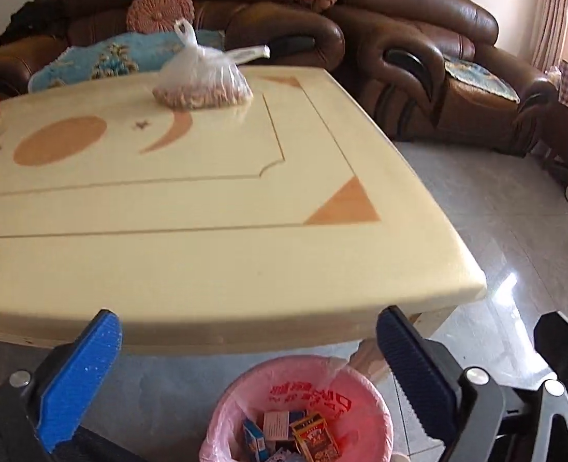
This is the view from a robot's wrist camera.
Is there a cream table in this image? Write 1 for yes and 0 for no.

1

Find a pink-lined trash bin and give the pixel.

(376, 408)

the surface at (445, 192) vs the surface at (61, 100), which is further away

The surface at (445, 192) is more distant.

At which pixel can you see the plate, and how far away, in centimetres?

The camera can't see the plate from here.

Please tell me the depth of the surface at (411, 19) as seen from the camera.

Estimated at 162.4 cm.

